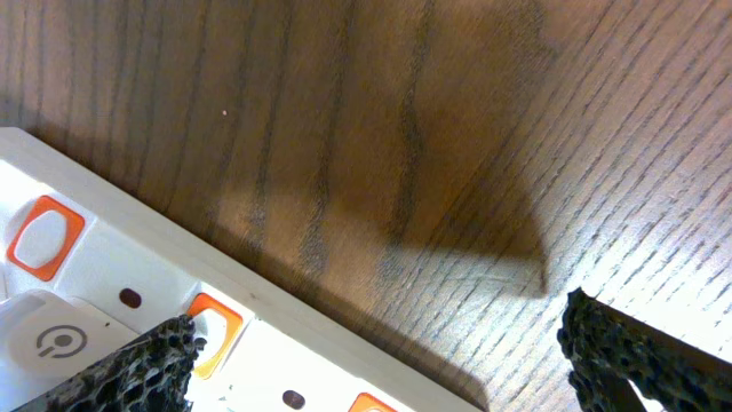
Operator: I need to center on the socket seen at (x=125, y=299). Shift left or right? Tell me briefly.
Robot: Left, that's it.
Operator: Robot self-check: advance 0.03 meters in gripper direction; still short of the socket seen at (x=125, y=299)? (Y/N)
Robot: N
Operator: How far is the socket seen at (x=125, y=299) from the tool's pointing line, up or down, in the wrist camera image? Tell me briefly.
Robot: Target offset 0.003 meters up.
